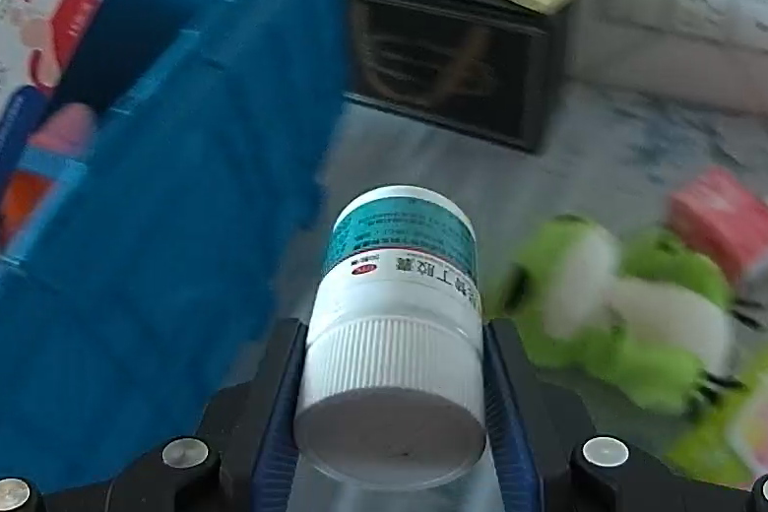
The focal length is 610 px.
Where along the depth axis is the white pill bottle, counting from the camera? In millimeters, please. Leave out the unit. 102
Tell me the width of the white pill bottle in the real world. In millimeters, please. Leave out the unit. 32
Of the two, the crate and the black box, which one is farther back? black box
